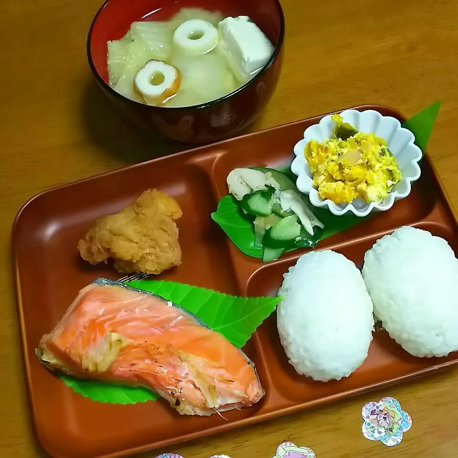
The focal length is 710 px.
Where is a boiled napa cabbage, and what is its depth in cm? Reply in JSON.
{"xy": [132, 68], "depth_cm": 43.1}
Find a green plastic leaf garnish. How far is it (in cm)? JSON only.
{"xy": [207, 310], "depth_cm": 41.1}
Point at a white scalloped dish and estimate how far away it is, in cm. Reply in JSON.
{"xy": [364, 126], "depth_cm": 43.2}
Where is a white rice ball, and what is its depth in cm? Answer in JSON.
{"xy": [325, 316], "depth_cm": 38.8}
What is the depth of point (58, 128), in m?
0.473
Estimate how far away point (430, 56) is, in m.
0.472
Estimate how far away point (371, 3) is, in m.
0.495
